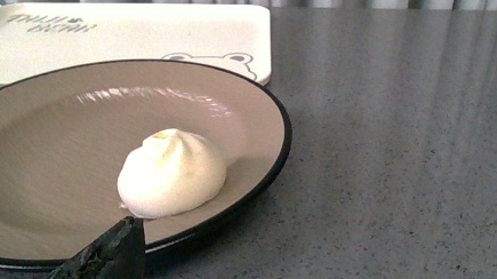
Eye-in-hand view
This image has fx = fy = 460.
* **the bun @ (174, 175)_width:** 6.0 centimeters
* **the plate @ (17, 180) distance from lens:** 28.3 centimeters
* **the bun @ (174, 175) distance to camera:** 23.0 centimeters
